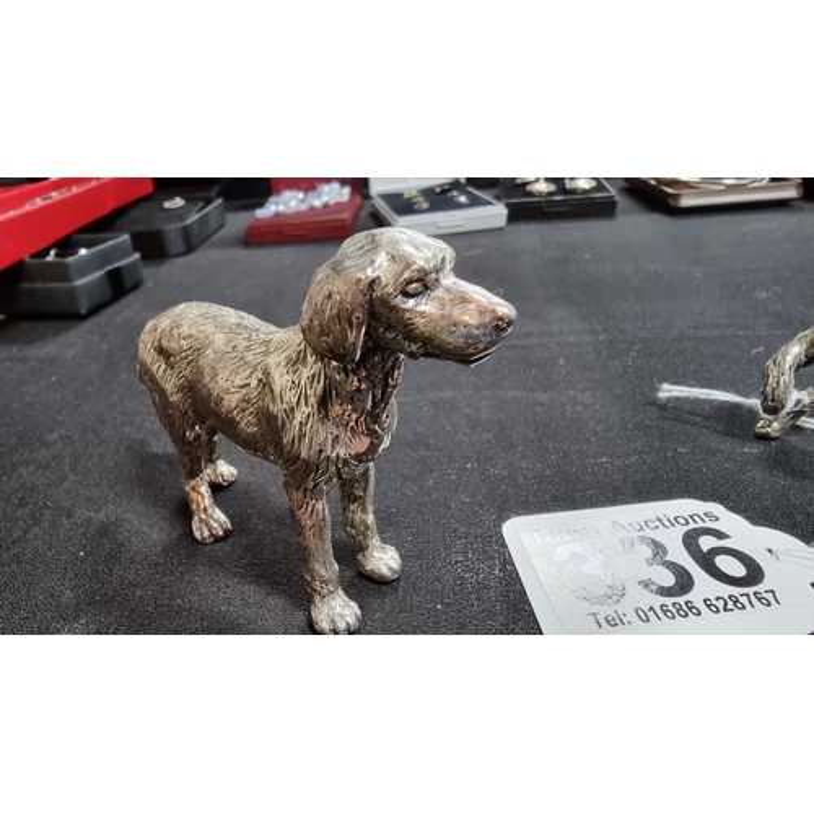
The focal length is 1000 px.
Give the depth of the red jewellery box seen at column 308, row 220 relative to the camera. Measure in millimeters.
581 mm

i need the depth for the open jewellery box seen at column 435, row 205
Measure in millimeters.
574 mm

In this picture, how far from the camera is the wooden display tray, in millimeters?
585 mm

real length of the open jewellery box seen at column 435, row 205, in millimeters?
80 mm

